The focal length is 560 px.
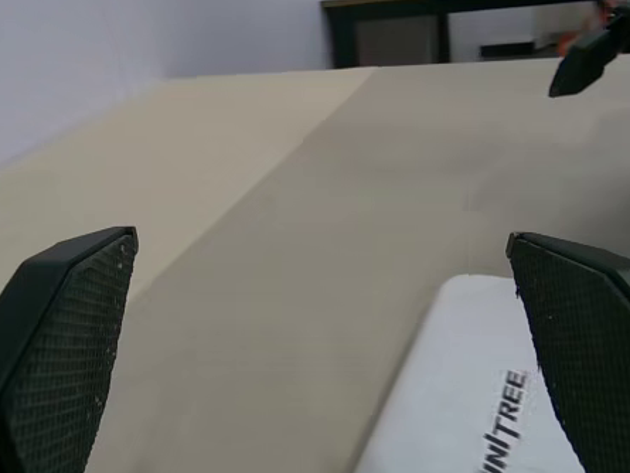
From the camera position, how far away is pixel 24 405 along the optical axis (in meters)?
0.060

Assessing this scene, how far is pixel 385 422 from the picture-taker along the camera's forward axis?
236 millimetres

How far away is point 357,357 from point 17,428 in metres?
0.232

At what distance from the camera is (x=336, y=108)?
0.650 meters

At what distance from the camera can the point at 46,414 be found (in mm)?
65

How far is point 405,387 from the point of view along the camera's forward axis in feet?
0.827

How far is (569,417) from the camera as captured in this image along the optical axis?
86 mm

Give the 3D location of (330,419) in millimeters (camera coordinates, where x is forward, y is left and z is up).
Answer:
(251, -7, -81)

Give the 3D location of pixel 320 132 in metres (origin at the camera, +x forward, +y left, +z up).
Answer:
(0.586, -0.005, 0.111)

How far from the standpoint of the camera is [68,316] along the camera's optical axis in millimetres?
71

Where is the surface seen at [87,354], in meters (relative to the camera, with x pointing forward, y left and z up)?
(0.077, 0.032, -0.017)

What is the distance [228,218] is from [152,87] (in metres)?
0.504

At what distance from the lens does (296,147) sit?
0.560 m

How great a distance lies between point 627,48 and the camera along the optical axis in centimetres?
31.0
